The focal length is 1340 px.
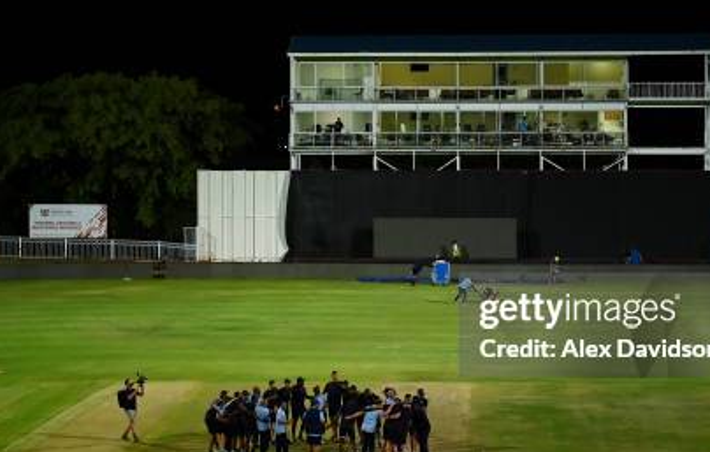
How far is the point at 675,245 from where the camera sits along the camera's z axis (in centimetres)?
7761

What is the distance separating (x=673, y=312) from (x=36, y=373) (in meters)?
18.8

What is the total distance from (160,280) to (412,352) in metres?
31.3

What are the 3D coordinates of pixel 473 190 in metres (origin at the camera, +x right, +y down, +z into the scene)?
(6.96, -2.06, 78.70)

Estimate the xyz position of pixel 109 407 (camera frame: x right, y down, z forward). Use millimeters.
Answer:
(-6319, 4665, 34678)

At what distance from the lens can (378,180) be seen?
260 feet

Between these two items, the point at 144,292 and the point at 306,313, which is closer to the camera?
the point at 306,313

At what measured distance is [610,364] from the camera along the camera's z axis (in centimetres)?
3913

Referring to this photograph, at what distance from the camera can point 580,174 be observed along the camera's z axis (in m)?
77.8

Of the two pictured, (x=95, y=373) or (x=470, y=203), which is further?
(x=470, y=203)

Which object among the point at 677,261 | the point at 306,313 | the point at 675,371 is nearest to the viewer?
the point at 675,371

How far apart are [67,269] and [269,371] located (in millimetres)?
36716

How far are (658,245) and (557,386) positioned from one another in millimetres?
41514

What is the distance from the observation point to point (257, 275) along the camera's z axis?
73.2 m

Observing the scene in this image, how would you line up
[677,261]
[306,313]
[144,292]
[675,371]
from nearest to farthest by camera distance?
[675,371] → [306,313] → [144,292] → [677,261]

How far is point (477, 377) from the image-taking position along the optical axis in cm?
3894

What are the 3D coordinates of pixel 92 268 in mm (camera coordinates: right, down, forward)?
(-14400, 2311, 73667)

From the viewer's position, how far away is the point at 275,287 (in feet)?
221

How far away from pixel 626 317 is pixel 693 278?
88.8 feet

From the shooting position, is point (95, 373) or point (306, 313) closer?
point (95, 373)

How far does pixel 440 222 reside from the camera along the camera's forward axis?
78540 millimetres

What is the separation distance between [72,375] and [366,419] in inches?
567

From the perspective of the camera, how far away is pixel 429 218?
78.7m
